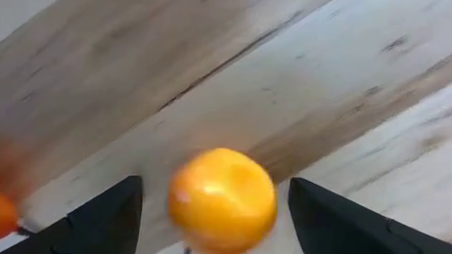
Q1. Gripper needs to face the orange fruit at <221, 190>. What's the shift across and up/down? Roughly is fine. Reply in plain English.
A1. The move is 0 millimeters right and 10 millimeters up.

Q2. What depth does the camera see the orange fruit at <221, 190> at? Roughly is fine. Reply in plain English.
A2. I'd estimate 91 millimeters.

